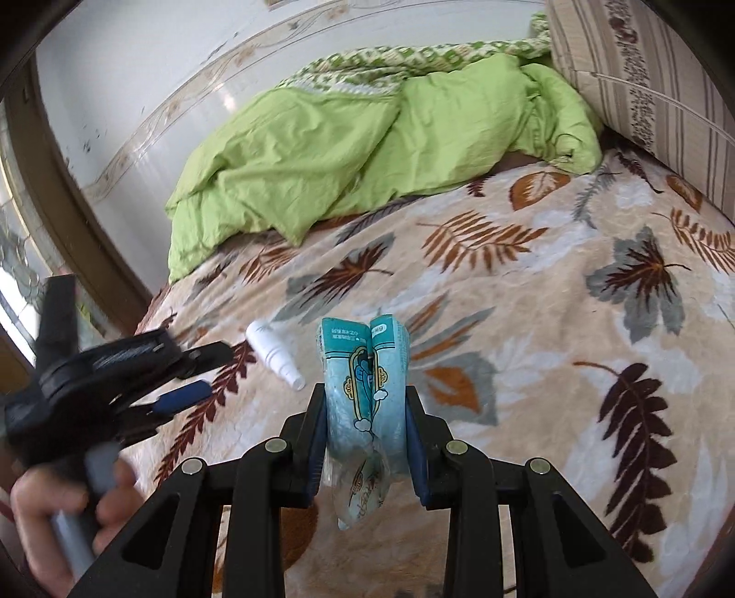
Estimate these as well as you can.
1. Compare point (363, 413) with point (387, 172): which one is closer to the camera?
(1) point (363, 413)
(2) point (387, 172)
1
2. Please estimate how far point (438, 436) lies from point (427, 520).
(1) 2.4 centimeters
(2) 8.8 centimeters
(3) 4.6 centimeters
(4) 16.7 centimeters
2
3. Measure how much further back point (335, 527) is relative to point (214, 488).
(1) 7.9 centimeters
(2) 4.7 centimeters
1
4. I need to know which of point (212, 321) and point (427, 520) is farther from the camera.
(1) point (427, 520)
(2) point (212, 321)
2
